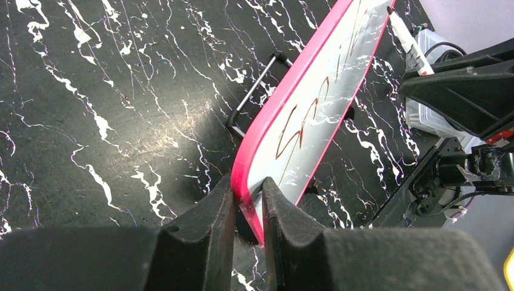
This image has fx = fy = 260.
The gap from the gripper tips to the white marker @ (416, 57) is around 19 centimetres.
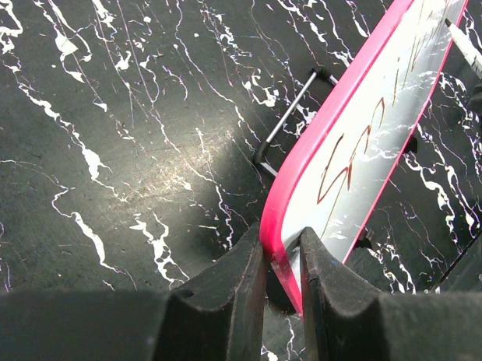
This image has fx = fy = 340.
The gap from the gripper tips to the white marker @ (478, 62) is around 23 centimetres.
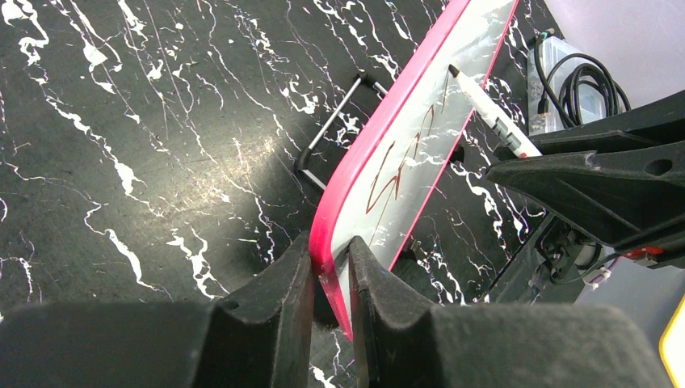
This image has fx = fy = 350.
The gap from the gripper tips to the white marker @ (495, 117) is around 11 centimetres.
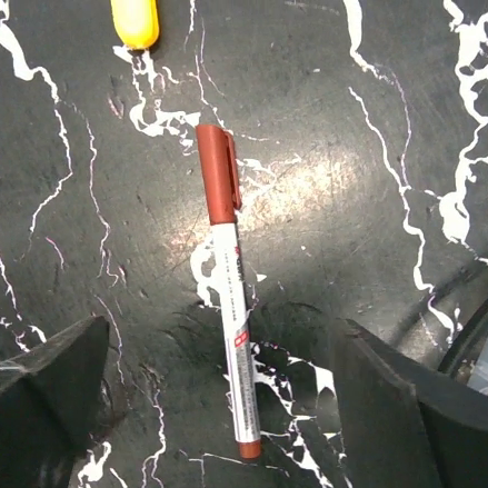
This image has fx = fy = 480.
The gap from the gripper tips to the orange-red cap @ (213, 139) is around 9 centimetres.
